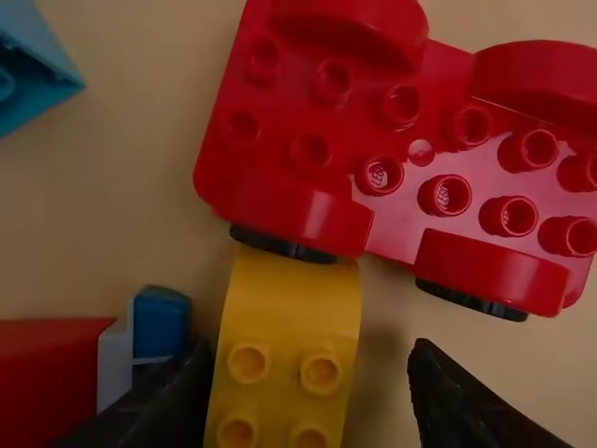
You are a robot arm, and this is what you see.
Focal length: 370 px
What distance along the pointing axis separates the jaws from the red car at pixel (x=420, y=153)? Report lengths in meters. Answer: About 0.011m.
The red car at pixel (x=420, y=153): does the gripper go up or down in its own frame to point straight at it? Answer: Up.
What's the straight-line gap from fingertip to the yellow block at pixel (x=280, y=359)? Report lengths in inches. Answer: About 0.7in.
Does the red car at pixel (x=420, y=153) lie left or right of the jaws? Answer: Right.
